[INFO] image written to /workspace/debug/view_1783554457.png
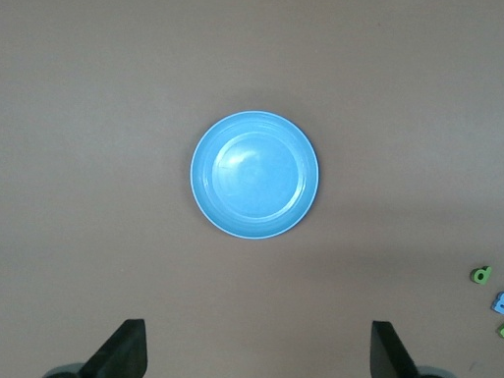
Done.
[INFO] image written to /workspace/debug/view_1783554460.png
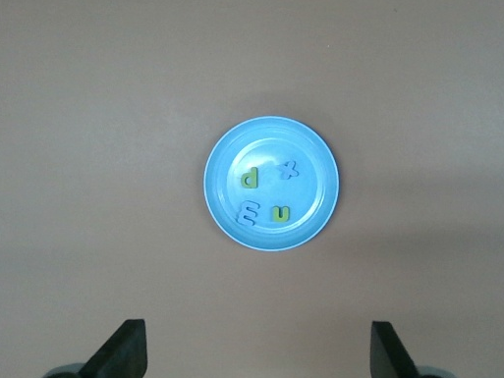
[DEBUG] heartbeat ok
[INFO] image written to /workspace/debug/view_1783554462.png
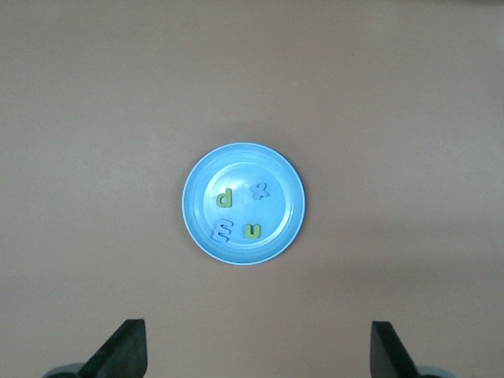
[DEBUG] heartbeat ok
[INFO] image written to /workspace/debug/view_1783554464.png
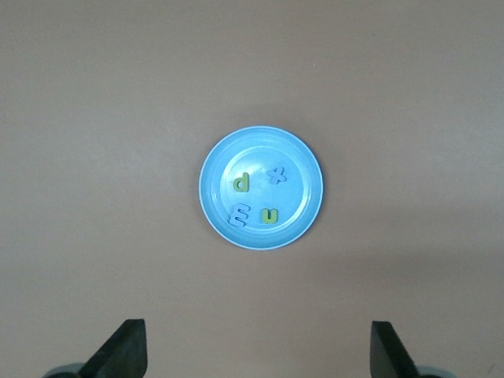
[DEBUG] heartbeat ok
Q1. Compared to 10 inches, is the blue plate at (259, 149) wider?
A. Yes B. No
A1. B

